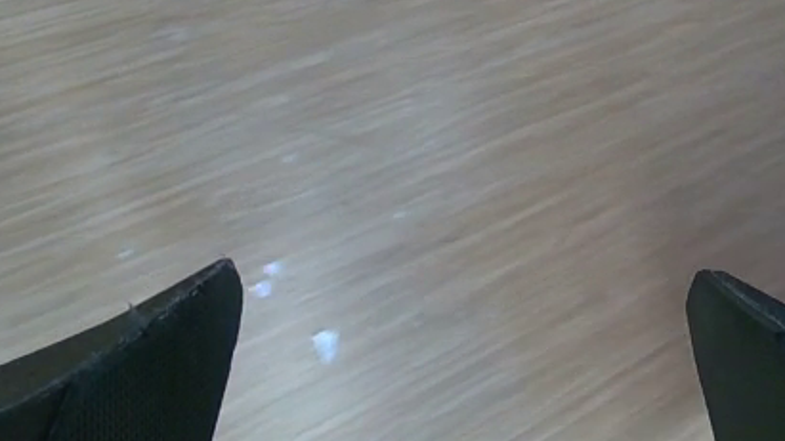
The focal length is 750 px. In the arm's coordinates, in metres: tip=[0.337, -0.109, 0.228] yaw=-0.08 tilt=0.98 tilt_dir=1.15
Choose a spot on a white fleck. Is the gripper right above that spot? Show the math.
White fleck: pixel (325, 342)
Going straight down, the gripper lands at: (260, 236)
Offset right in the picture ≈ 0.031 m
Offset up in the picture ≈ -0.051 m
Picture right, in the arm's axes = (cos(yaw), sin(yaw)) = (cos(-0.08), sin(-0.08)) = (0.997, -0.080)
Picture up, in the arm's axes = (-sin(yaw), cos(yaw)) = (0.080, 0.997)
Move = offset right * picture right + offset up * picture up = 0.031 * (0.997, -0.080) + (-0.051) * (0.080, 0.997) = (0.027, -0.053) m
Goal = tip + move = (0.337, -0.109) + (0.027, -0.053) = (0.364, -0.162) m
Distance to move = sqrt(0.027^2 + (-0.053)^2) = 0.059 m
Lined up (within 0.02 m)? 0.059 >= 0.02, so no
